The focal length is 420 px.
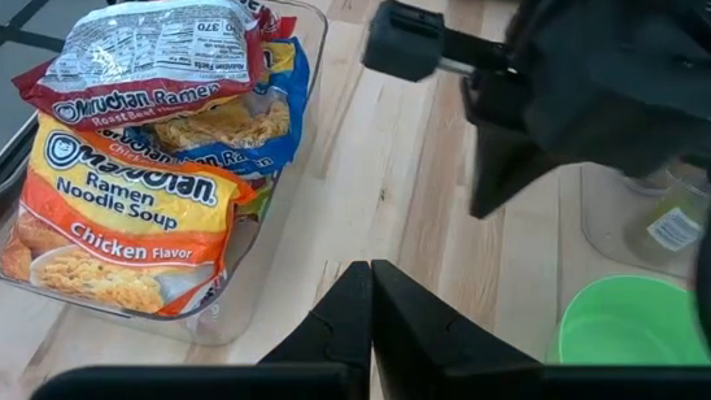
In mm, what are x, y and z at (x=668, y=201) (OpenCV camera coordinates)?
(220, 1, 303)

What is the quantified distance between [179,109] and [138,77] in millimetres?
27

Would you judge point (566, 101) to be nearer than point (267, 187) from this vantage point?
Yes

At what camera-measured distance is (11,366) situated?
0.27 meters

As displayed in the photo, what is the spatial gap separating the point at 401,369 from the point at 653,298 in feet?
0.97

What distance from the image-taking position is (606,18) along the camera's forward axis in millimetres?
147

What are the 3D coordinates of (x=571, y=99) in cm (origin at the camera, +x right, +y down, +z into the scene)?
(7.2, -3.4, 14.4)

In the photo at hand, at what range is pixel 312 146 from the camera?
1.273 feet

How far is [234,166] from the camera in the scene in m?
0.25

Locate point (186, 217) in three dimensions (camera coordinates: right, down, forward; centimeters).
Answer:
(-9.7, 1.0, 23.6)

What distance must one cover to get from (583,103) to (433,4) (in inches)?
16.50

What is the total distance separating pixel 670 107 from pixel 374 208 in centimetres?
24.1

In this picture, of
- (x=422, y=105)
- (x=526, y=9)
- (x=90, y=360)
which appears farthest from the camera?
(x=422, y=105)

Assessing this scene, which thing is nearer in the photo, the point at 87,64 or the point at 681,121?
the point at 681,121

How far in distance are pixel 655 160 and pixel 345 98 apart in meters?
0.31

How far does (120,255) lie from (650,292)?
344 millimetres

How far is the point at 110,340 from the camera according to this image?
28.7cm

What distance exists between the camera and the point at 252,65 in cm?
24.4

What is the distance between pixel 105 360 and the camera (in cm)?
28.0

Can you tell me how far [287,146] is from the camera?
0.26 m

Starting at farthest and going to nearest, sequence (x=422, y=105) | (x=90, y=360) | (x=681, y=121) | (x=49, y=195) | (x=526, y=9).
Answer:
1. (x=422, y=105)
2. (x=90, y=360)
3. (x=49, y=195)
4. (x=526, y=9)
5. (x=681, y=121)

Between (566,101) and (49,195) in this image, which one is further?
(49,195)

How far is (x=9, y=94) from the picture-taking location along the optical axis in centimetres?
151.4
